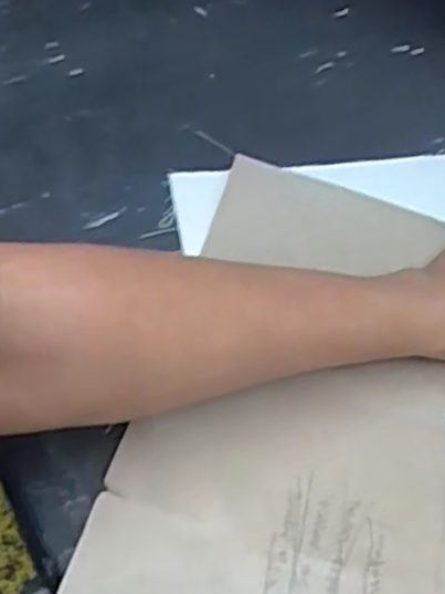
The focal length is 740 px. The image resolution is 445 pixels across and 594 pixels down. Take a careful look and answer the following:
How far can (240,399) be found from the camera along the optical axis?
15.58 inches

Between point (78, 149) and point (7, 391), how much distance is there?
0.963ft

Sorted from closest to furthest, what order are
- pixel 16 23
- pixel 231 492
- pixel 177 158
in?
pixel 231 492, pixel 177 158, pixel 16 23

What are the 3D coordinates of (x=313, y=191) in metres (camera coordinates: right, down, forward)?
(0.059, -0.068, 0.477)

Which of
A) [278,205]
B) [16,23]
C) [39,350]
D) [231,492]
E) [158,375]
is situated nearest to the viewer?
[39,350]

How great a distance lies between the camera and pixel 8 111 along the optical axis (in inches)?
22.16

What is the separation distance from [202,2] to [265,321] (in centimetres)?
42.4

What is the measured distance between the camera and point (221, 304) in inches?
12.99

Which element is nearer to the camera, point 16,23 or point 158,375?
point 158,375

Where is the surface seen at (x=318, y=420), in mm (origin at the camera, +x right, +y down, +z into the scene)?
(52, 66, 403)

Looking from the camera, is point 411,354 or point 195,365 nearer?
point 195,365

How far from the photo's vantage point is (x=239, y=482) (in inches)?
14.93

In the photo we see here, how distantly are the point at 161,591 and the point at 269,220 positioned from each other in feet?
0.765

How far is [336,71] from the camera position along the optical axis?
62.3 cm

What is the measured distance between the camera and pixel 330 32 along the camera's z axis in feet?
2.136

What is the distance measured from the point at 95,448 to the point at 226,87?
0.329 m

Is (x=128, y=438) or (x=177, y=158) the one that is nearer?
(x=128, y=438)

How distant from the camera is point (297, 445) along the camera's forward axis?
39.3cm

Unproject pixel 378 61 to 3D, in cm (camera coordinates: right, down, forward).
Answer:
(13.3, -20.1, 62.5)

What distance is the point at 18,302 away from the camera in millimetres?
282

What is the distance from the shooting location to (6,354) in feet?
0.930

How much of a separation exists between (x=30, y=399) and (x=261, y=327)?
0.353ft

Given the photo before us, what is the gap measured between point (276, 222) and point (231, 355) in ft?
0.509
